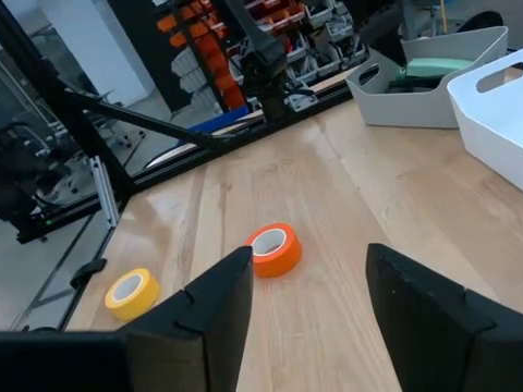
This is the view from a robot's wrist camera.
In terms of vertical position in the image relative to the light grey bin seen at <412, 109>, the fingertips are further down.
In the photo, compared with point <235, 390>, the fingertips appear higher.
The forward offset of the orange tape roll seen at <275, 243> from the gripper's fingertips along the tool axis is 0.261 metres.
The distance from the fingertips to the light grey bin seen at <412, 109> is 0.438 metres.
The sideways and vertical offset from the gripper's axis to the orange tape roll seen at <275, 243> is 0.010 metres to the left and 0.135 metres down.
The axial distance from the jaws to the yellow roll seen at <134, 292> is 0.252 metres.
